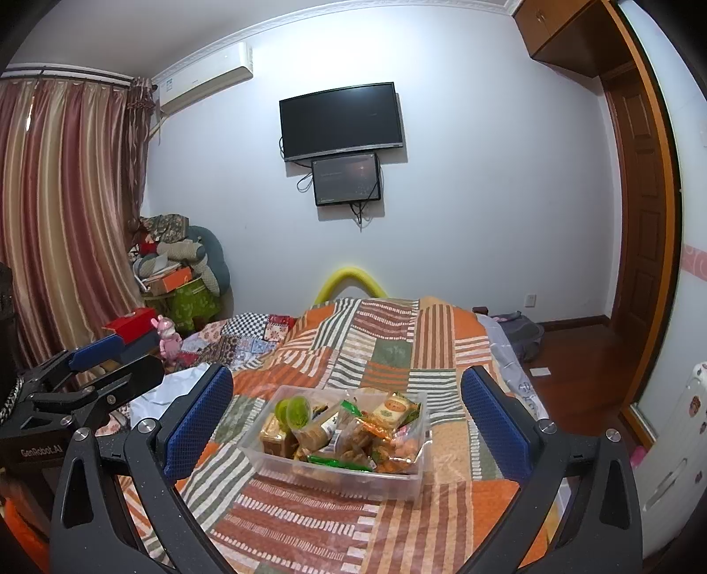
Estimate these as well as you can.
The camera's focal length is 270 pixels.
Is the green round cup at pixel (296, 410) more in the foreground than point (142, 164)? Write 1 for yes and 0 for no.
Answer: 1
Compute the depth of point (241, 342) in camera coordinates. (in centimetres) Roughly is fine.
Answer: 116 cm.
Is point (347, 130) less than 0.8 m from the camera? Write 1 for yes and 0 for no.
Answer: 0
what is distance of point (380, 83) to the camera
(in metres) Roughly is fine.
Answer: 1.27 m.
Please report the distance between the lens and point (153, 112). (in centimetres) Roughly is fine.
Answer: 154 cm.
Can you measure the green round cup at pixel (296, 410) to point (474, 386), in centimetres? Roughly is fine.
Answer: 32 cm.
